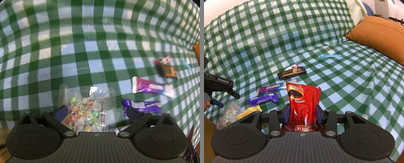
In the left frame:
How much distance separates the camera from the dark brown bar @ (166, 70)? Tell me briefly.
About 9 in.

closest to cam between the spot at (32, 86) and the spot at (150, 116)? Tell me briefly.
The spot at (150, 116).

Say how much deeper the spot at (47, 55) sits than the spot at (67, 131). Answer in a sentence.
The spot at (47, 55) is farther by 5 in.

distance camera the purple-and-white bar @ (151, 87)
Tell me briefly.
Around 8 in.

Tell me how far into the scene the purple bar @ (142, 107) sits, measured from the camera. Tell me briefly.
7 in from the camera.

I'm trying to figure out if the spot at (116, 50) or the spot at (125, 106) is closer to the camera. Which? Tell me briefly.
Looks like the spot at (125, 106).

